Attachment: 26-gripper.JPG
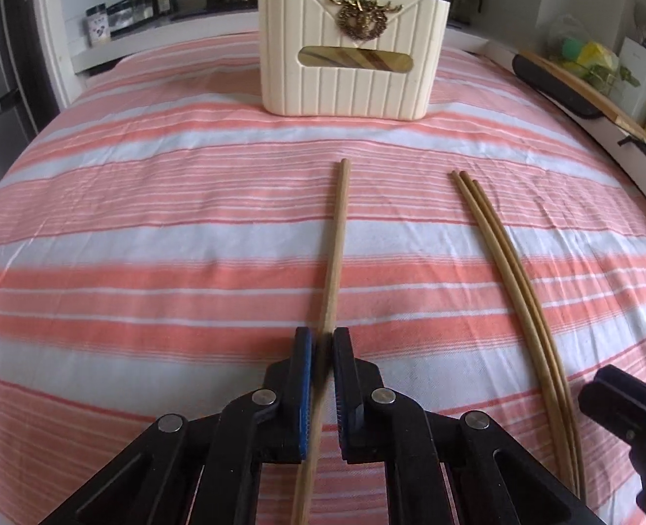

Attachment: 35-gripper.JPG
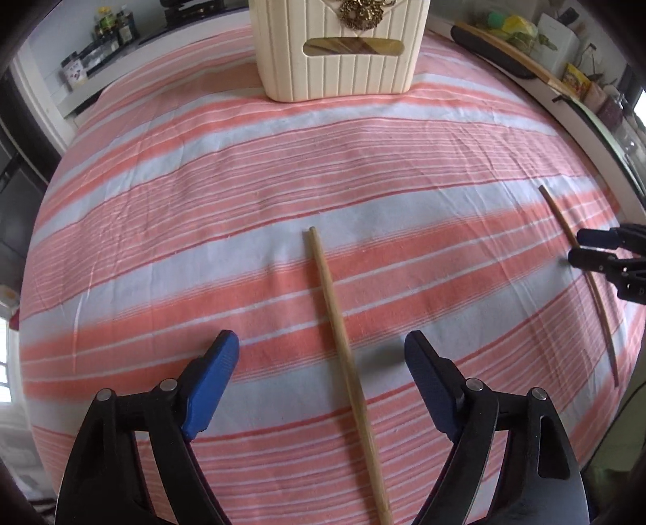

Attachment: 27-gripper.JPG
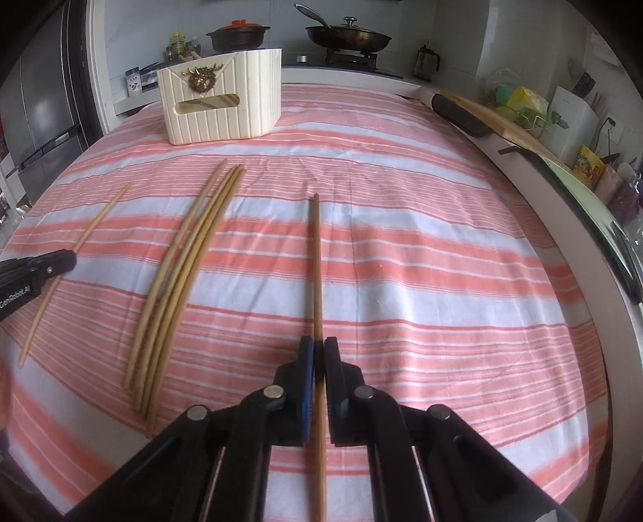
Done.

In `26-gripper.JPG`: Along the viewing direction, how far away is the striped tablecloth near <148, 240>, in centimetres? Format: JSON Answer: {"estimate_cm": 15.5}
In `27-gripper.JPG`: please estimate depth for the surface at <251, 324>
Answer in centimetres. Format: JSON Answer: {"estimate_cm": 13.4}
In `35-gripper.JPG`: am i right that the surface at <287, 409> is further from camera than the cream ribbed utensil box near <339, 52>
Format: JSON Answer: {"estimate": false}
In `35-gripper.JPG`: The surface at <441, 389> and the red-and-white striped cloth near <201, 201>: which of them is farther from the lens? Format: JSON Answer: {"estimate": "red-and-white striped cloth near <201, 201>"}
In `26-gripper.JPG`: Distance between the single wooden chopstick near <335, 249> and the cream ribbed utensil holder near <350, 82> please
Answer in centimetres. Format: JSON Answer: {"estimate_cm": 16.4}
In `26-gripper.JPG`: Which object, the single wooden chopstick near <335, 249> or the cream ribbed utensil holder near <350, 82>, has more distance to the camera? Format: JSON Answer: {"estimate": "cream ribbed utensil holder"}
